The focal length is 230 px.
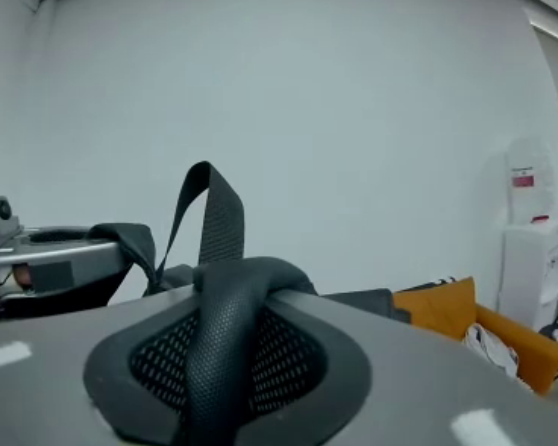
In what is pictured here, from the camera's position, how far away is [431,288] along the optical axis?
3.389ft

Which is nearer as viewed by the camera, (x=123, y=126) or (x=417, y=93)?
(x=123, y=126)

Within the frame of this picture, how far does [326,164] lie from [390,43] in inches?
31.76

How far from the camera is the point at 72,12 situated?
2.441 ft

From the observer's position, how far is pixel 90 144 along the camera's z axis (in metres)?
0.91

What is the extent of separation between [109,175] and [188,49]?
2.550 feet

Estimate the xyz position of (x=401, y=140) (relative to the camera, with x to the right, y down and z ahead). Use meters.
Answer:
(0.621, -0.386, 1.053)

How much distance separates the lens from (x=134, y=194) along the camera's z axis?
3.157 feet

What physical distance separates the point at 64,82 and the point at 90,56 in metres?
0.23

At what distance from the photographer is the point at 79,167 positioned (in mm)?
915

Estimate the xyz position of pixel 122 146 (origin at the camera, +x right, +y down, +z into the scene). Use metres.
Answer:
(-0.776, -0.361, 0.927)

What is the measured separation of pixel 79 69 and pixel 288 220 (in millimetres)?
1488

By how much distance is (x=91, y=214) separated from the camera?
952mm

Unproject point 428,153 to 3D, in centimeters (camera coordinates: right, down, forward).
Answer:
(78.3, -32.3, 107.6)

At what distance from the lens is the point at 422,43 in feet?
3.28

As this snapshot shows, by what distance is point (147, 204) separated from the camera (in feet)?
3.20

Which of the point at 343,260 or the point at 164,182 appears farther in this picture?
the point at 343,260

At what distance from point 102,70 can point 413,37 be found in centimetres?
181.3

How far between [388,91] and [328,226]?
752 mm

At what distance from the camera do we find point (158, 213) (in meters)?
0.98
